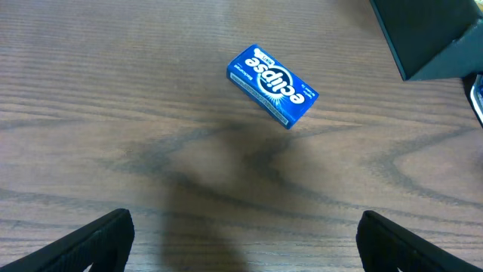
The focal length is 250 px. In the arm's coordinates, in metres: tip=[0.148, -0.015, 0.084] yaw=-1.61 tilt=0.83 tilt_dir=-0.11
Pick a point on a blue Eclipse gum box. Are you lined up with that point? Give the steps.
Blue Eclipse gum box: at (269, 83)
Spot straight below the gripper: (232, 227)
Offset right in the image ≈ 0.028 m
Offset up in the image ≈ 0.114 m
Image right, in the arm's axes = (cos(yaw), sin(yaw)) = (cos(-1.61), sin(-1.61)) = (-0.039, -0.999)
Image up, in the arm's axes = (-sin(yaw), cos(yaw)) = (0.999, -0.039)
Move = offset right · image right + offset up · image up = 0.028 · (-0.039, -0.999) + 0.114 · (0.999, -0.039) = (0.113, -0.032) m
Target = tip + move = (0.148, -0.015) + (0.113, -0.032) = (0.261, -0.047) m
Length of the move = √(0.113² + (-0.032)²) = 0.117 m
Lined up (within 0.02 m)? 0.117 ≥ 0.02, so no
